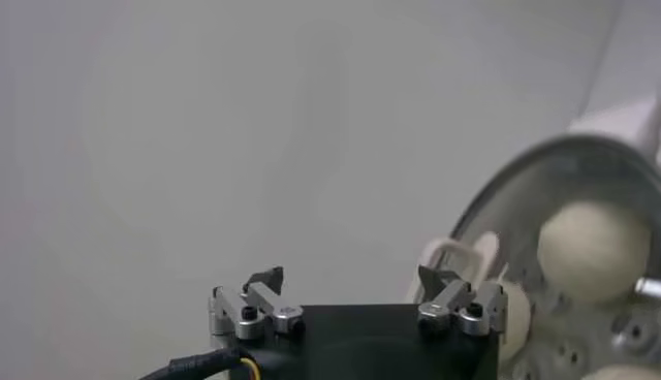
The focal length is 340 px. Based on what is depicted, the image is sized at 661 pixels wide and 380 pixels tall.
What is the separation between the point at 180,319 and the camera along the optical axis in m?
0.568

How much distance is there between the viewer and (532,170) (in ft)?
0.979

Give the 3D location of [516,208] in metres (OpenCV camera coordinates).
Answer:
(0.176, 0.014, 0.323)

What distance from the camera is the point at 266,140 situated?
57.0cm

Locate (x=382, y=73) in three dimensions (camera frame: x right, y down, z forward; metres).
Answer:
(0.084, -0.206, 0.585)

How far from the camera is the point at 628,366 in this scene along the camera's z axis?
0.205 meters

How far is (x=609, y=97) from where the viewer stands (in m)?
0.548

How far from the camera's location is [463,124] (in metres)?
0.592

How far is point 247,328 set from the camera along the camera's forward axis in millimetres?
149

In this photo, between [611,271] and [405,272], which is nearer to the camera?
[611,271]

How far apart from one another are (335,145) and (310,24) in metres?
0.210

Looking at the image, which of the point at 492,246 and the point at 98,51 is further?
the point at 98,51

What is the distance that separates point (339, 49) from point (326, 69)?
42mm

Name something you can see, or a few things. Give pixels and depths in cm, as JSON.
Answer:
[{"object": "baozi", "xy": [589, 249], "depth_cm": 23.9}]

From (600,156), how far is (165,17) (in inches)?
24.56

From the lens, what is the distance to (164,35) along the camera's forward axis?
1.833 ft

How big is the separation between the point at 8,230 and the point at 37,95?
0.224 m

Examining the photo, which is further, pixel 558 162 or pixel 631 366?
pixel 558 162
